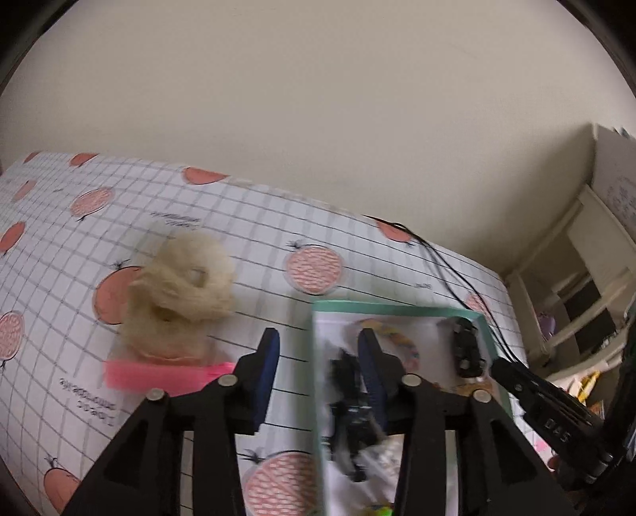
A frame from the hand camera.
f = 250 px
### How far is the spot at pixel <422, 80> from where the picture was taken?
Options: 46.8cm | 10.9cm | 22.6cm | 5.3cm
22.6cm

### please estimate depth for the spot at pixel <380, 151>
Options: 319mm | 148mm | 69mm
319mm

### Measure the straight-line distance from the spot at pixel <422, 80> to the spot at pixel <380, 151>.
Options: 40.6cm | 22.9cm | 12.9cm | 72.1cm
12.9cm

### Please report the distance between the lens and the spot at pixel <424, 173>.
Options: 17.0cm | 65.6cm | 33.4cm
33.4cm

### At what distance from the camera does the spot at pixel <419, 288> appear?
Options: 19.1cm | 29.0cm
29.0cm

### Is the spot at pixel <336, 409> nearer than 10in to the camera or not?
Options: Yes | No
Yes

